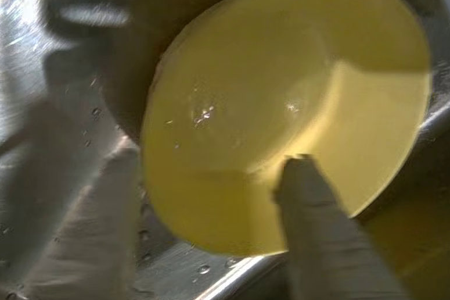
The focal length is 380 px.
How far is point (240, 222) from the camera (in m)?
0.180
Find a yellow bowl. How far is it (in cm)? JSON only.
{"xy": [292, 77], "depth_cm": 17.1}
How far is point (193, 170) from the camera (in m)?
0.178
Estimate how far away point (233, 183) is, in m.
0.187
